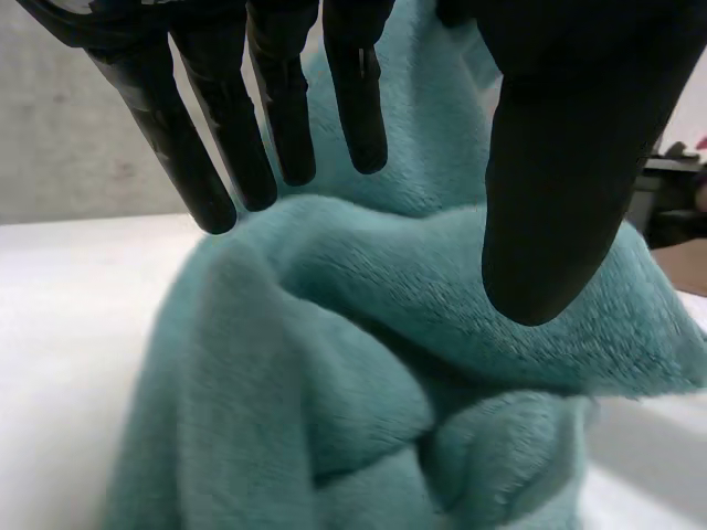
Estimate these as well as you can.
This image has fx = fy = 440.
foreground pick, point column 67, row 181 vs point column 161, row 207: point column 67, row 181
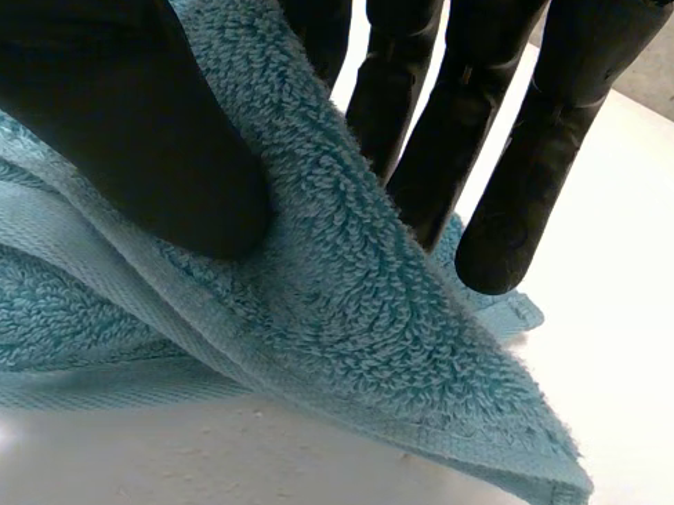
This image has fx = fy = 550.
foreground pick, point column 613, row 157 vs point column 648, row 280: point column 648, row 280
